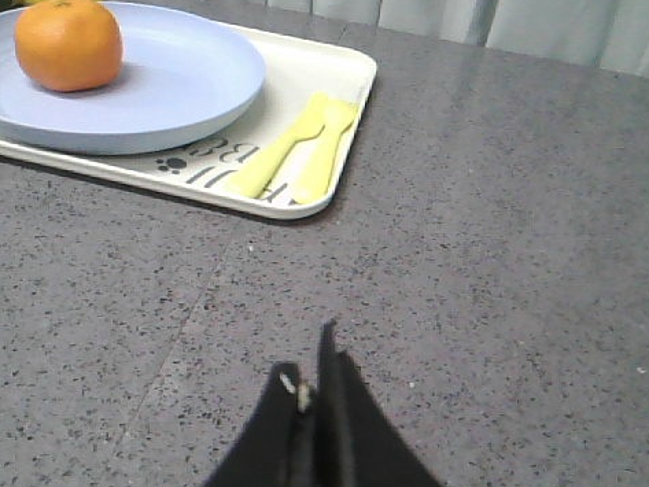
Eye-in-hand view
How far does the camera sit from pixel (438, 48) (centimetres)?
around 66.6 cm
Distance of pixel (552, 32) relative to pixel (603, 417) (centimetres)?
around 46.0 cm
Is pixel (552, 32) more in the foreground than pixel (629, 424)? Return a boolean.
false
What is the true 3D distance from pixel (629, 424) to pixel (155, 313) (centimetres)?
around 22.7 cm
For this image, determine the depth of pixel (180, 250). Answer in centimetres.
around 37.0 cm
